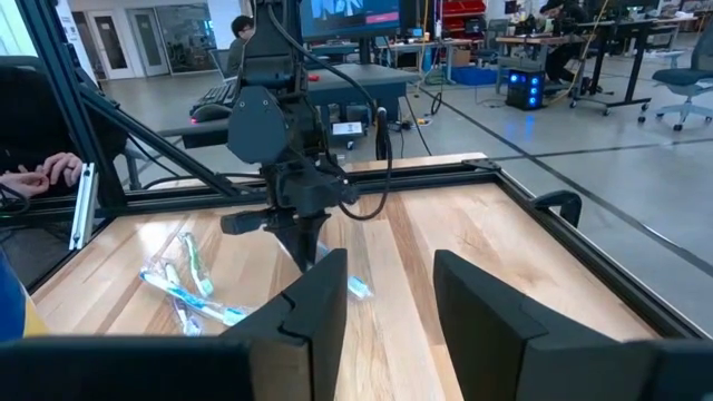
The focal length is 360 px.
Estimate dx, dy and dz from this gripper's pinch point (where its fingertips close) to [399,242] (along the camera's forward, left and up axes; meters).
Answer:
(0.425, -0.052, -0.042)

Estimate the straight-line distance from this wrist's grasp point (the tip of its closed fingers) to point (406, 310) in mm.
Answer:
319

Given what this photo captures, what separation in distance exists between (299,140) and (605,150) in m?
3.513

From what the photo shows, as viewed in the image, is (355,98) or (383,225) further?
(355,98)

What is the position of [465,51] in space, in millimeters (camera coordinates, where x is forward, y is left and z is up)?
(5554, -1674, 2312)

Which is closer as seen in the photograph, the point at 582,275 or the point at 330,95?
the point at 582,275

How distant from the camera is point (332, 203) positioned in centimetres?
41.8

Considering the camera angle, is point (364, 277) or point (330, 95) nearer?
point (364, 277)

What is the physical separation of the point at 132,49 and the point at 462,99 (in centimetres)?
438.8

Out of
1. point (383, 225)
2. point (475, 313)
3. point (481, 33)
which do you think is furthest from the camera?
point (481, 33)

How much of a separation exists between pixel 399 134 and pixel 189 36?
3042 millimetres

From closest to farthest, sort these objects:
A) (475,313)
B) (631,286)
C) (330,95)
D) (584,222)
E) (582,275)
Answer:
(475,313)
(631,286)
(582,275)
(330,95)
(584,222)

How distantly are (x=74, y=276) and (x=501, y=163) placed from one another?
9.819 feet

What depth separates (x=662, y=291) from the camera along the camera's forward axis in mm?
1572

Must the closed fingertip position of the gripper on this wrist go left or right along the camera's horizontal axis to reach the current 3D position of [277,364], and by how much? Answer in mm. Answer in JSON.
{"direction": "left", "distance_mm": 20}

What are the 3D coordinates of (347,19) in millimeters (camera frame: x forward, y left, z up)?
(1036, 28, 524)

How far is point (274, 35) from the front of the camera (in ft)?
1.277

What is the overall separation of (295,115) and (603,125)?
429.2 centimetres

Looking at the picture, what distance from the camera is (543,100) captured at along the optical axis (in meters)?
4.552

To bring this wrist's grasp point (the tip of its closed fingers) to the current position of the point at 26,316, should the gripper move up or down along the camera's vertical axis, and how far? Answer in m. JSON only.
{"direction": "down", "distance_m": 0.072}

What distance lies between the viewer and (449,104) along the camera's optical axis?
193.78 inches

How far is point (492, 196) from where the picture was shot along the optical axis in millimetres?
646

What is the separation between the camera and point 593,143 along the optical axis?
328.9 centimetres

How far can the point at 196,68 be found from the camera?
4.744 meters

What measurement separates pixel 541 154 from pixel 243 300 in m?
3.250

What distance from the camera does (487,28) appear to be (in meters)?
4.982

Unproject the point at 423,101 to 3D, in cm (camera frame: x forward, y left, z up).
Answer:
(505.2, -94.0, 139.4)
